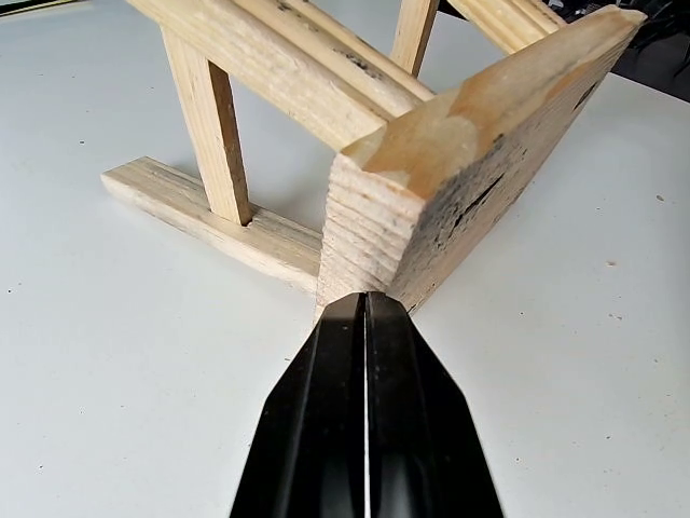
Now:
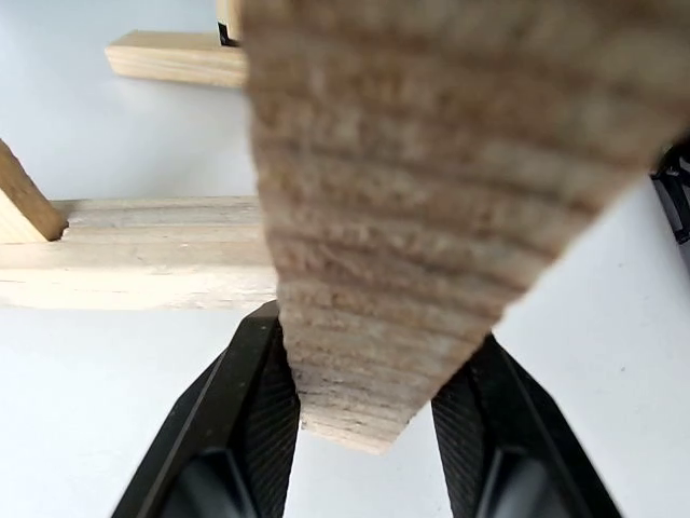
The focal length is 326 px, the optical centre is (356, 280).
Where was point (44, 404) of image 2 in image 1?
[215, 298]
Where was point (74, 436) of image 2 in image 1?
[225, 320]
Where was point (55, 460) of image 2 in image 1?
[212, 328]
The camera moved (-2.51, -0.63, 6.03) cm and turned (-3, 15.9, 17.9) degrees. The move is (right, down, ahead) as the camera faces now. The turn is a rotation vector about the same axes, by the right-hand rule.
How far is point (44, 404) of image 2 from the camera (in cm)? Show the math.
Match in image 1: (215, 298)
Lens distortion: small
Without the rotation = (215, 298) rotated by (3, -15.9, -17.9) degrees = (105, 348)
Parallax in x = 105 - 44 = 61 px
Pixels from centre = 105 - 356 = -251 px
Depth = (focal length * move right - pixels from centre * move ahead) / parallax = (326 * (-2.51) - (-251) * 6.03) / 61 = (-818.26 - (-1513.53)) / 61 = 695.27 / 61 = 11.4 cm
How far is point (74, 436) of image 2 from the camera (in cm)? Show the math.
Match in image 1: (225, 320)
Lens distortion: small
Without the rotation = (225, 320) rotated by (3, -15.9, -17.9) degrees = (127, 368)
Parallax in y = 368 - 436 = -68 px
Pixels from centre = 368 - 280 = 88 px
Depth = (focal length * move down - pixels from centre * move ahead) / parallax = (326 * (-0.63) - 88 * 6.03) / (-68) = (-205.38 - 530.64) / (-68) = -736.02 / (-68) = 10.8 cm
